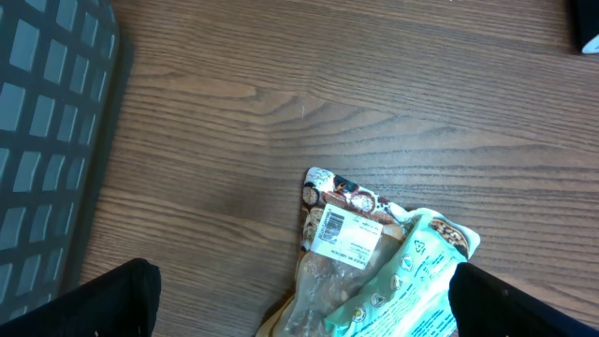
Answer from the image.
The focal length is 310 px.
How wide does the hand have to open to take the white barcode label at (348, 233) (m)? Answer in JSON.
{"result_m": 0.048}
